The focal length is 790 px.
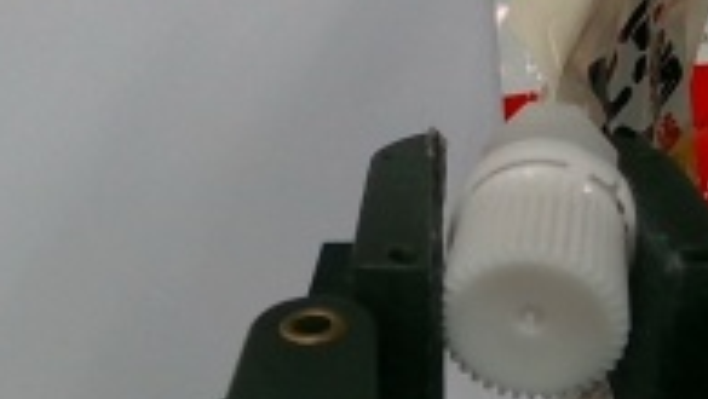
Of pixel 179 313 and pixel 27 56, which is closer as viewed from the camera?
pixel 179 313

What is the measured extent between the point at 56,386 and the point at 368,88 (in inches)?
6.04

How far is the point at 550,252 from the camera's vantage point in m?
0.08

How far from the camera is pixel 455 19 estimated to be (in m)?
0.31

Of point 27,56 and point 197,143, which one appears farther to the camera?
point 27,56

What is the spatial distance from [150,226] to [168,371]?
0.06 meters

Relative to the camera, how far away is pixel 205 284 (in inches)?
11.39

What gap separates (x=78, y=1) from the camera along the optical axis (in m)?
0.35

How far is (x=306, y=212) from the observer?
29.1cm

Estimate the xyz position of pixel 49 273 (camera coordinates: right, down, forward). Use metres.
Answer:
(-0.111, 0.027, 0.305)

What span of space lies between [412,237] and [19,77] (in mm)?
303

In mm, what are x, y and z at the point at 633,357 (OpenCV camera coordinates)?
(30, 17, 83)

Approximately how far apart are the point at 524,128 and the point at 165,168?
0.775 ft

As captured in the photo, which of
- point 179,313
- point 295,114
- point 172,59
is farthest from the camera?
point 172,59

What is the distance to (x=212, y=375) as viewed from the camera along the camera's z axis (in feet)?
0.91

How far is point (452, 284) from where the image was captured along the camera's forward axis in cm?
8.4

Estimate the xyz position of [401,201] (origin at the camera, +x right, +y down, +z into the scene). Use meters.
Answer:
(0.006, 0.000, 0.092)

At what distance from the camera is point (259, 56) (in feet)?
1.06

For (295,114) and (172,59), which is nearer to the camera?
(295,114)

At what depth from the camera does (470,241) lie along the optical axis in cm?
8.5

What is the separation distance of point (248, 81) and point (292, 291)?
0.09m

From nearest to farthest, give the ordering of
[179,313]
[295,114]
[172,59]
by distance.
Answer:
[179,313] < [295,114] < [172,59]

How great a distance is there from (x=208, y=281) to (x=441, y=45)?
12.5 centimetres
